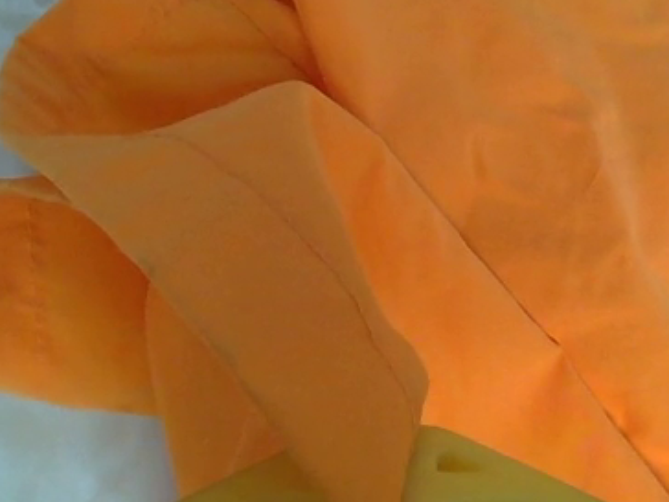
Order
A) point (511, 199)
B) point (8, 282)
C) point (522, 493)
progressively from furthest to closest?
point (511, 199)
point (8, 282)
point (522, 493)

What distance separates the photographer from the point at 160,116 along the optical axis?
8.29 inches

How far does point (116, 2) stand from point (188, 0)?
0.069ft

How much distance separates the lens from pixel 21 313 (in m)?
0.191

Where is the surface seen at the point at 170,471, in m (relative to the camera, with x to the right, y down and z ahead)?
(-0.045, 0.061, 0.210)

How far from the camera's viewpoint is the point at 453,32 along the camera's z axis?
0.722ft

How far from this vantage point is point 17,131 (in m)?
0.198

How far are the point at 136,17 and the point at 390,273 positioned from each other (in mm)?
108

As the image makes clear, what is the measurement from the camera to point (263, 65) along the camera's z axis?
0.729 ft

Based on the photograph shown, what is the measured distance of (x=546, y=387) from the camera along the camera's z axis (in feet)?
0.658

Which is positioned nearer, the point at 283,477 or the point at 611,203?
the point at 283,477

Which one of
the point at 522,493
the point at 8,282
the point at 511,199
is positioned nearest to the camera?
the point at 522,493

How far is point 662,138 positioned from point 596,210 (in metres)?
0.040

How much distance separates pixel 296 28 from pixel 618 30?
0.109 m

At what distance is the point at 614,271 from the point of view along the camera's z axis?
0.689 feet

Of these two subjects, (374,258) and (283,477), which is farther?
(374,258)

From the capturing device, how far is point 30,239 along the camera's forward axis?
0.193 metres

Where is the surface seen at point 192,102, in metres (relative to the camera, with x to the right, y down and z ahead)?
(-0.041, -0.044, 0.213)

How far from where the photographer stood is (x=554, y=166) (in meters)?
0.216

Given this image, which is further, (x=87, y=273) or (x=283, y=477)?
(x=87, y=273)

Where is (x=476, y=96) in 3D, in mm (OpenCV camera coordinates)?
(44, -47, 217)

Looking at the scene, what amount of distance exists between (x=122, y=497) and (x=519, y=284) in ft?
0.410

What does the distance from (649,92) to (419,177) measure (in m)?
0.089
